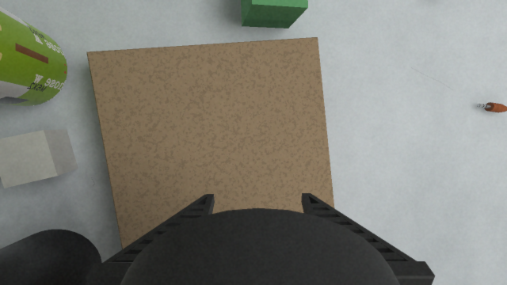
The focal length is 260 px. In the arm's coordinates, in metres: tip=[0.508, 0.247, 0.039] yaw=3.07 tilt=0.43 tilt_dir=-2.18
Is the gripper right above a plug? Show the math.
Plug: at (493, 107)
Where the gripper would land: (237, 173)
Gap right in the picture ≈ 0.260 m
Gap up in the picture ≈ 0.049 m
Picture right, in the arm's axes = (cos(yaw), sin(yaw)) = (cos(3.07), sin(3.07)) = (-0.997, 0.072)
Picture up, in the arm's axes = (-sin(yaw), cos(yaw)) = (-0.072, -0.997)
Move = gap right × picture right + gap up × picture up = 0.260 × (-0.997, 0.072) + 0.049 × (-0.072, -0.997) = (-0.263, -0.030) m
Target = tip + move = (0.508, 0.247) + (-0.263, -0.030) = (0.245, 0.217) m
Length of the move = √((-0.263)² + (-0.030)²) = 0.265 m
Lined up (within 0.02 m)? 0.265 ≥ 0.02, so no
